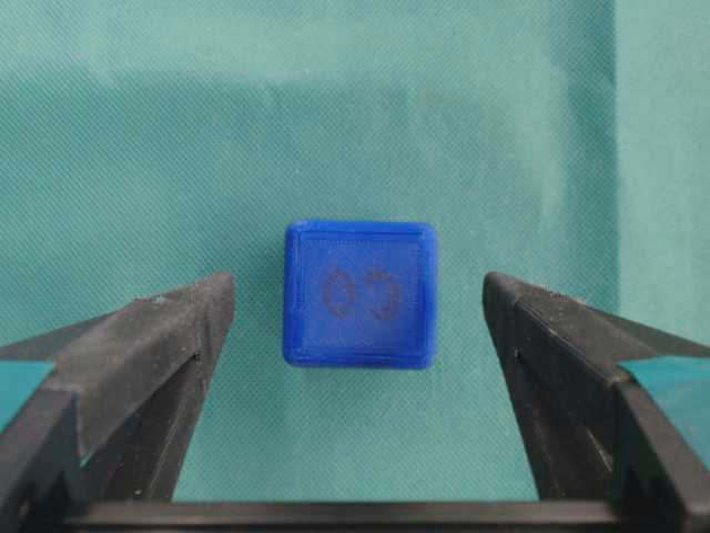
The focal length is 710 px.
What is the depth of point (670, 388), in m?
0.094
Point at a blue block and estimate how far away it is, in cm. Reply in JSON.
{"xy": [357, 293], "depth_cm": 17.8}
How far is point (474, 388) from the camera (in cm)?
21.8
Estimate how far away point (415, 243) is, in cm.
18.0
